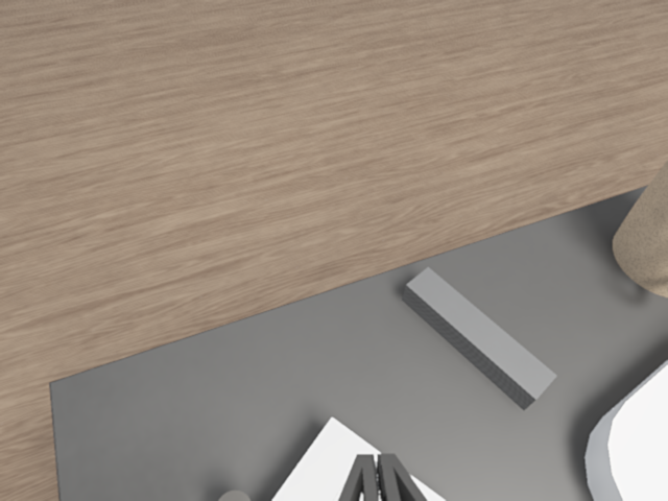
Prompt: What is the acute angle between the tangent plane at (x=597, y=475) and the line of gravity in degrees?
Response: 0

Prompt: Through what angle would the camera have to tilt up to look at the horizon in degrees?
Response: 54

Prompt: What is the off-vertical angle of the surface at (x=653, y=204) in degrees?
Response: 2

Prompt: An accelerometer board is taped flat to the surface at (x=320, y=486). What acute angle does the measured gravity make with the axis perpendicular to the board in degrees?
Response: 0

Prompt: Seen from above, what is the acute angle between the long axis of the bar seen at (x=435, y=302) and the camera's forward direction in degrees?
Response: 46

